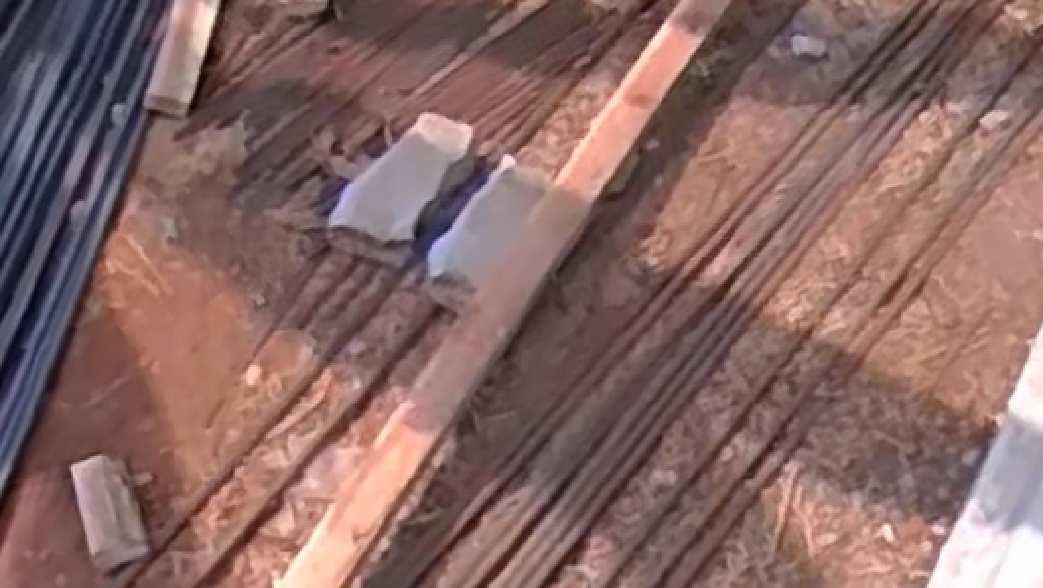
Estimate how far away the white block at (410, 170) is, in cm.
176.4
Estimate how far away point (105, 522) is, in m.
1.56
